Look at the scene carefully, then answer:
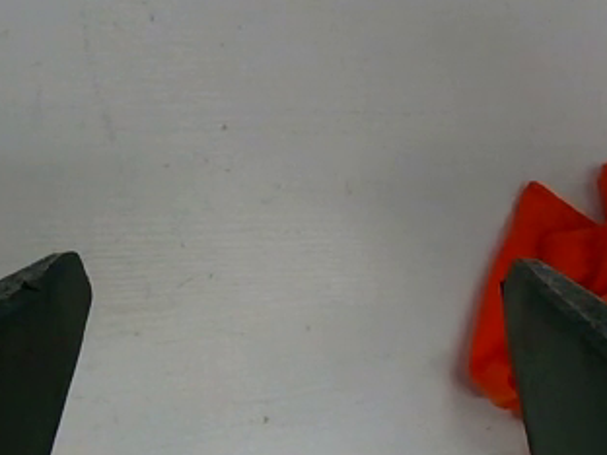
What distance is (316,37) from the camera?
15.54 inches

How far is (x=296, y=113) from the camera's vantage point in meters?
0.383

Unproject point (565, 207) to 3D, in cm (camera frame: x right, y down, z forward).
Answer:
(14.5, -1.1, 42.0)

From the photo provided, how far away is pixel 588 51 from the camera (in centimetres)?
45.5

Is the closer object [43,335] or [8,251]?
[43,335]

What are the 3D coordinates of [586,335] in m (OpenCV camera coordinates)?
(0.038, 0.014, 0.103)

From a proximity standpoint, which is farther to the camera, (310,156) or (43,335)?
(310,156)

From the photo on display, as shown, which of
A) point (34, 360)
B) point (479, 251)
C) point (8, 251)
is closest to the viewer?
point (34, 360)

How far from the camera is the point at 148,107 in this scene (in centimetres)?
35.8

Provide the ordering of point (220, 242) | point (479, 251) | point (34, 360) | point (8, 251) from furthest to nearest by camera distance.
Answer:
point (479, 251) → point (220, 242) → point (8, 251) → point (34, 360)

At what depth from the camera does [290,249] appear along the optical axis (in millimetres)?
369

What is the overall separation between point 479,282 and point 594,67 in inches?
6.34

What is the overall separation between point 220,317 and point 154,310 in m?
0.030

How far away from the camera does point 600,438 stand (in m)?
0.099

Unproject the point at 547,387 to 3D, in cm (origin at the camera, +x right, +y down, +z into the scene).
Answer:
(3.9, 2.5, 12.1)

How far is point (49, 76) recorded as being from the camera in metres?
0.345

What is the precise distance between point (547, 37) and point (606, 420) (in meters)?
0.390

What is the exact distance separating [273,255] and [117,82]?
0.109 metres

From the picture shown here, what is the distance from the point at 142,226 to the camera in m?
0.347

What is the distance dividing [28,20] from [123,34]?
0.141 feet

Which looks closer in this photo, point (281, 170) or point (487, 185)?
point (281, 170)

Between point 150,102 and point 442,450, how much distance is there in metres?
0.219

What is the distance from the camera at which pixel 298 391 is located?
1.175ft
